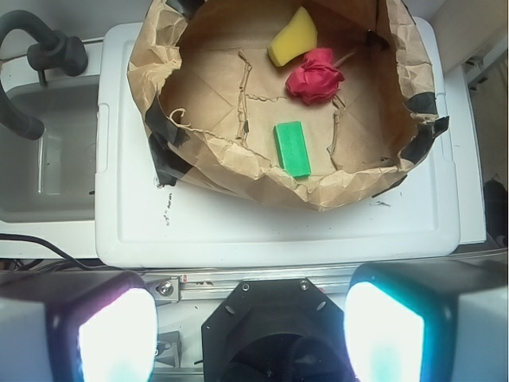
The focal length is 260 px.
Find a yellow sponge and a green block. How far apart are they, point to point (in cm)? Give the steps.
Yellow sponge: pixel (296, 40), depth ≈ 28.0 cm
Green block: pixel (290, 143), depth ≈ 28.5 cm
Offset across the image ≈ 11.4 cm
Depth offset = 28.5 − 28.0 = 0.5 cm
Distance = √(offset across the image² + depth offset²) = √(11.4² + 0.5²) = 11.4 cm
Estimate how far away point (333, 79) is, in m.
0.269
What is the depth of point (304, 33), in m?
0.279
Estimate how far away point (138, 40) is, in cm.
20.5
